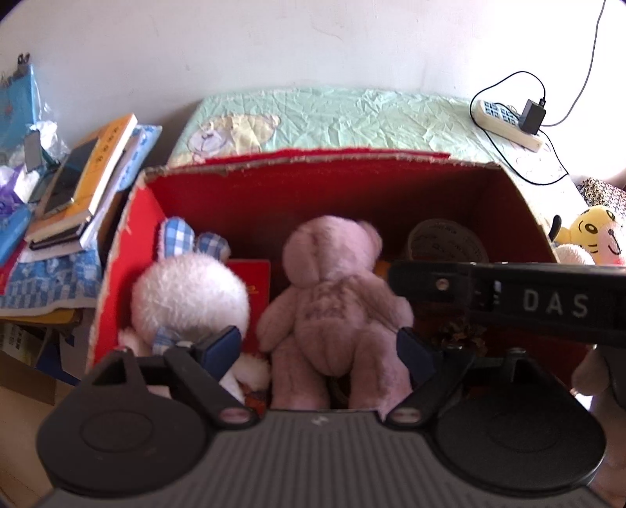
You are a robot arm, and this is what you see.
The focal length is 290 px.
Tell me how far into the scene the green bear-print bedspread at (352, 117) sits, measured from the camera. 46.2cm
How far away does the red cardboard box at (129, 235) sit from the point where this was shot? 15.7cm
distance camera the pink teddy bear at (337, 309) 16.3cm
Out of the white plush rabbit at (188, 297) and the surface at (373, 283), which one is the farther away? The surface at (373, 283)
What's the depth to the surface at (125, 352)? 8.1cm
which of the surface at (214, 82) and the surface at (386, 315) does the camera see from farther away The surface at (214, 82)
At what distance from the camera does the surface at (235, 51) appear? 43.8cm
